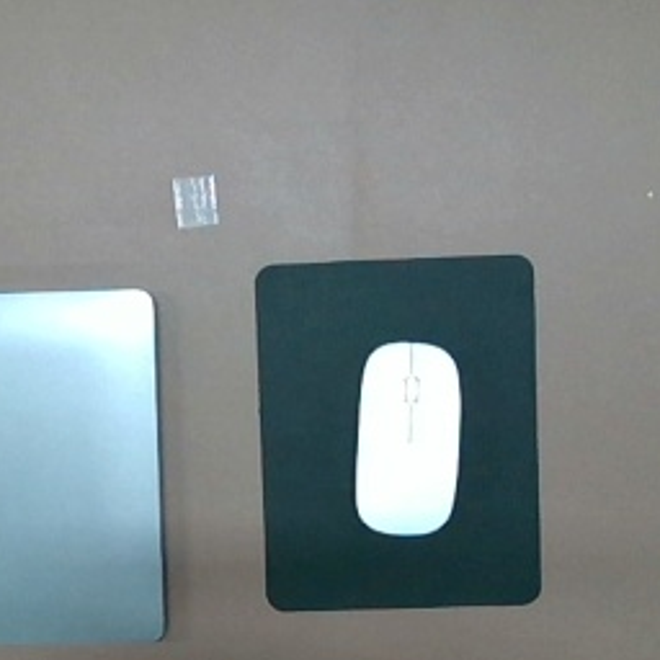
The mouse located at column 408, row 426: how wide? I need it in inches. approx. 2.3 inches
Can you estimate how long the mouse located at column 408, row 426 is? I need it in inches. approx. 4.5 inches
